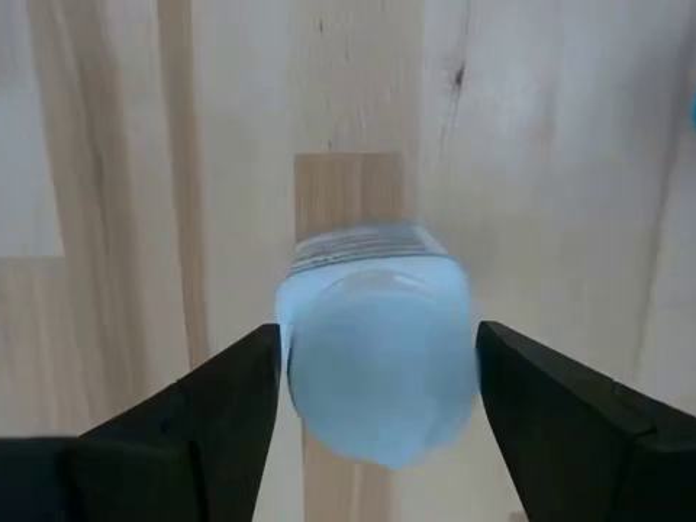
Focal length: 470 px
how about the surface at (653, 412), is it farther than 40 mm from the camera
yep
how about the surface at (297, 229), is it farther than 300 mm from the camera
nope
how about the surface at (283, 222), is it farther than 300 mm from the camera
nope
